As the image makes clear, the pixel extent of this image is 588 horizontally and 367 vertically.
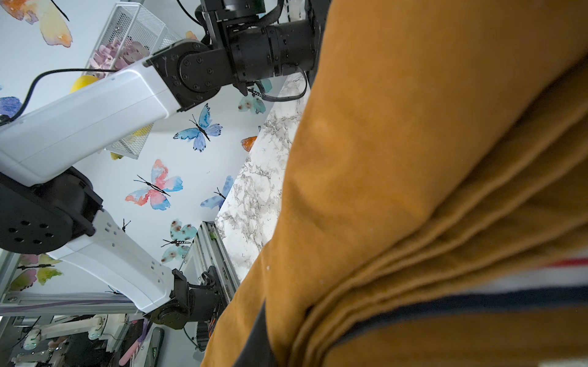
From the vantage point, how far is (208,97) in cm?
23.8

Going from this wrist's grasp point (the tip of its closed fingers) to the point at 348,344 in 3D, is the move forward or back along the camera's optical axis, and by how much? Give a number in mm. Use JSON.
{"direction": "back", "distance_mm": 32}

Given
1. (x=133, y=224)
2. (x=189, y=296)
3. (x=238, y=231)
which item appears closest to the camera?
(x=189, y=296)

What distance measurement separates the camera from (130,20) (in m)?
0.453

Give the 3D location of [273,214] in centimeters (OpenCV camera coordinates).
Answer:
(-4.6, 6.7, 46.3)

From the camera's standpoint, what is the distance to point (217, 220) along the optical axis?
0.668 metres

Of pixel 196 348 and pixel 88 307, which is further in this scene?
pixel 88 307

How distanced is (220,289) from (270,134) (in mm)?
402

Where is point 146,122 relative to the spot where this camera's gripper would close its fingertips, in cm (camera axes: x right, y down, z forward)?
(-17.1, -11.4, 13.6)

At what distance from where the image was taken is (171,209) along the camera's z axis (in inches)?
26.97

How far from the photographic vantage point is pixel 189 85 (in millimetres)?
221

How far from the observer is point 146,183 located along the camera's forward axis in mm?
628

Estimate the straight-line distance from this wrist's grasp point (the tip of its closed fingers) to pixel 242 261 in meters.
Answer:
0.442

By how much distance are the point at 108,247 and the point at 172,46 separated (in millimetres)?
273

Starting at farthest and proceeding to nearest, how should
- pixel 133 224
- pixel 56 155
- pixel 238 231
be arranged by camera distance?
pixel 133 224 > pixel 238 231 > pixel 56 155

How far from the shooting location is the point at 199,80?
0.222m

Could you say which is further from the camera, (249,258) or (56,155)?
(249,258)

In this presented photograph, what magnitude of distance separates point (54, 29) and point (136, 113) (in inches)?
18.81

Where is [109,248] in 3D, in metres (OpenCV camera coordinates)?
(-0.266, 0.088, 0.295)

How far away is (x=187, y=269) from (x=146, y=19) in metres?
0.649

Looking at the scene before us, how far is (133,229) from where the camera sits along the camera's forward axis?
64.4 cm

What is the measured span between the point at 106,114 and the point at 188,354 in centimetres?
58.2

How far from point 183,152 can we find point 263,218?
0.366m

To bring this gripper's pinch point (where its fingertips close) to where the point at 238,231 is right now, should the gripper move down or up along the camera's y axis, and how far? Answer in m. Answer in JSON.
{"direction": "down", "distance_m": 0.074}

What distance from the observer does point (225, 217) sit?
634mm

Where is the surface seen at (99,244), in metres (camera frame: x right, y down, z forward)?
(-0.268, 0.079, 0.283)

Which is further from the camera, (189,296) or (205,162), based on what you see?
(205,162)
